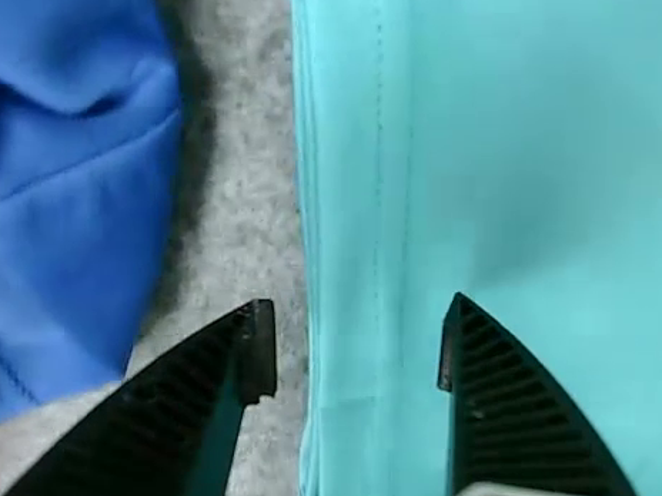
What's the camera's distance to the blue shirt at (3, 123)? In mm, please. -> Roughly 94 millimetres from the viewpoint.
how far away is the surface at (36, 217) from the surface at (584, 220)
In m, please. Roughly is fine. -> Close to 0.10 metres.
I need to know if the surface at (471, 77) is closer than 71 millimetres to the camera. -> Nope
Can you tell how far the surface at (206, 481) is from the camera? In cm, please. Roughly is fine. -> Somewhere near 9 centimetres.
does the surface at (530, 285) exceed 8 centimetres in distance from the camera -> Yep
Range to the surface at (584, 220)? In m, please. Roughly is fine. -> Looks like 0.14 metres.
